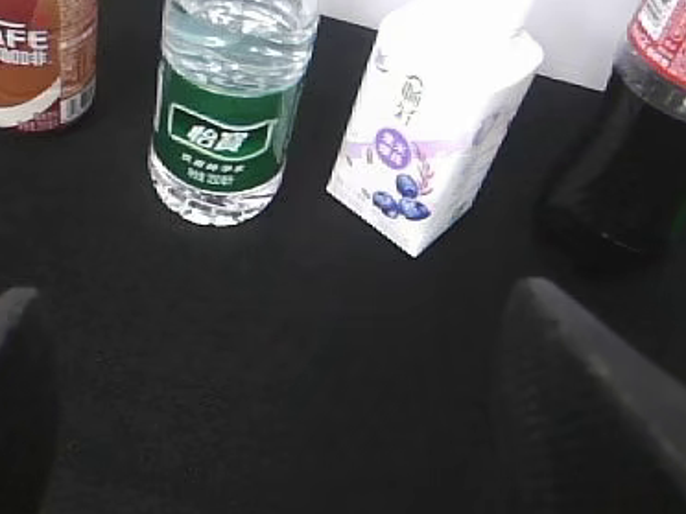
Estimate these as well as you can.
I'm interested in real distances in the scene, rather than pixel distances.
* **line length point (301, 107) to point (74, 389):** 18.9 centimeters.
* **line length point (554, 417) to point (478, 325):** 27.2 centimeters.
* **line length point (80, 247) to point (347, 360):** 11.5 centimeters.
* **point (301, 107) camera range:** 44.5 centimeters.
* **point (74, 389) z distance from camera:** 31.9 centimeters.
